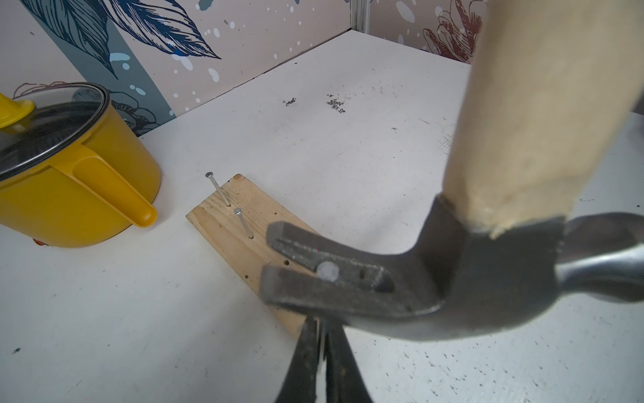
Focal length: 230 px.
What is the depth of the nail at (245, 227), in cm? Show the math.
True span ≈ 3.4 cm
Edges: (236, 208), (250, 238)
Span in pixels = √((250 - 236)² + (238 - 208)²) = 33 px
Distance from the camera = focal length × true span / span in pixels = 230 × 3.4 / 33 = 23.7 cm
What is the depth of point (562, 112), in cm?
4.3
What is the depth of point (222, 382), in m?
0.199
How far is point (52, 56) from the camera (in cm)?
34.4
